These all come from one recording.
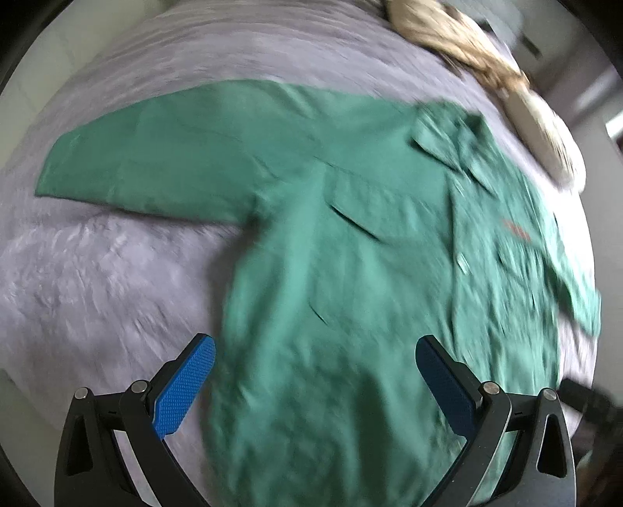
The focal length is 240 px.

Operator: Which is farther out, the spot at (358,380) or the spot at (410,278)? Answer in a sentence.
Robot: The spot at (410,278) is deeper.
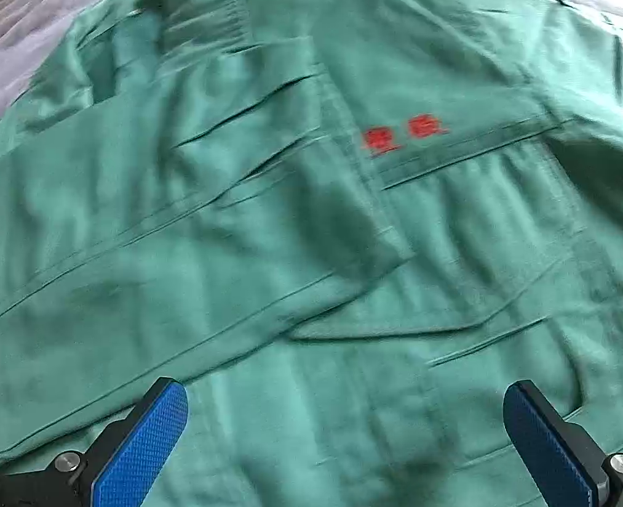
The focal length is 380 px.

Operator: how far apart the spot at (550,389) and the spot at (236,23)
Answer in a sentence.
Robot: I'd say 25.1 cm.
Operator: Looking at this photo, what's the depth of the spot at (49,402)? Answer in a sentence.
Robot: The camera is 13.8 cm from the spot at (49,402).
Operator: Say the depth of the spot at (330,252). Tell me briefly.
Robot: Approximately 14.7 cm.
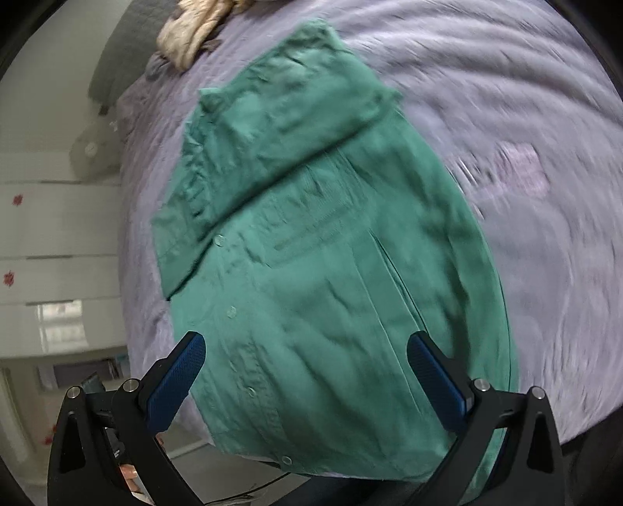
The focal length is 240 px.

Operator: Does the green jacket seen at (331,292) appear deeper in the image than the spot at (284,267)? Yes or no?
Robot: no
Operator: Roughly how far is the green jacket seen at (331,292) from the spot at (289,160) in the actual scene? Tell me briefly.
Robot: Somewhere around 14.2 cm.
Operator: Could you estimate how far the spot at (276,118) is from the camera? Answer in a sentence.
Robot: I'd say 24.7 cm.
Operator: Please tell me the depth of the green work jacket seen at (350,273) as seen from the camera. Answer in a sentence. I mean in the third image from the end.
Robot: I'd say 22.1 cm.
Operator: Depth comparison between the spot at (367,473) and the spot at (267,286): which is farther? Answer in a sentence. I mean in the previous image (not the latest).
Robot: The more distant is the spot at (267,286).
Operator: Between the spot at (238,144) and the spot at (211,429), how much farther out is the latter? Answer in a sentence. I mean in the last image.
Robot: The spot at (211,429) sits 5.5 cm further back.
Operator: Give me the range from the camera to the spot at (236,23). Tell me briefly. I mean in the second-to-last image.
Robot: Around 20.1 cm.
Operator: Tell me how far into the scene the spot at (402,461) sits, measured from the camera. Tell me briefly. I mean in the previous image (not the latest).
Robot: Looks like 11.6 cm.
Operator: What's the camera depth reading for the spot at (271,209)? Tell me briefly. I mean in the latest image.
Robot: Roughly 26.2 cm from the viewpoint.
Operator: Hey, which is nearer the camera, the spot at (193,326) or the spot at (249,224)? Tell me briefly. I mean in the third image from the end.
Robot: Should be the spot at (193,326).
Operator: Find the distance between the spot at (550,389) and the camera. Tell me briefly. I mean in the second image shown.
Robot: Estimated at 11.6 cm.
